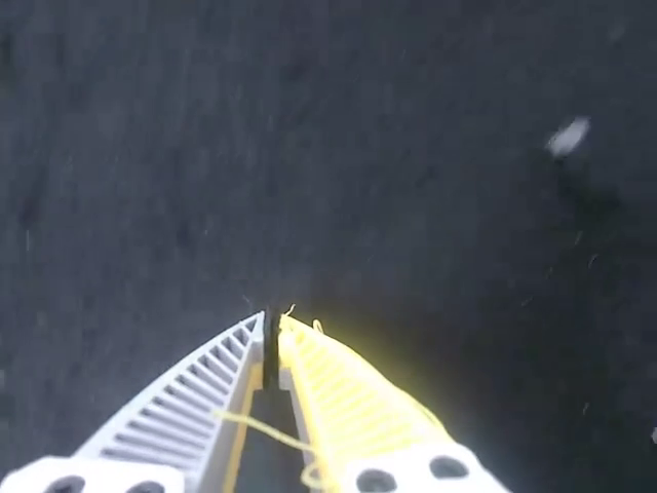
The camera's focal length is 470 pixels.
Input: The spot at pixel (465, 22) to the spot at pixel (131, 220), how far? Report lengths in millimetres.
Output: About 132 millimetres apart.
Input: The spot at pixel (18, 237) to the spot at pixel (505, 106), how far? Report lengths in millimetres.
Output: About 167 millimetres apart.
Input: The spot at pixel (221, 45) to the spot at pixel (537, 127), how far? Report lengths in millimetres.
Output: About 111 millimetres apart.
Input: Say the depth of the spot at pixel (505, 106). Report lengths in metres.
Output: Somewhere near 0.157 metres.
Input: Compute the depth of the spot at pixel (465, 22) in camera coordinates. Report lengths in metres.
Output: 0.163 metres from the camera.
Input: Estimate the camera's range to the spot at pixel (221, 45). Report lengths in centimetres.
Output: It's 16.4 centimetres away.
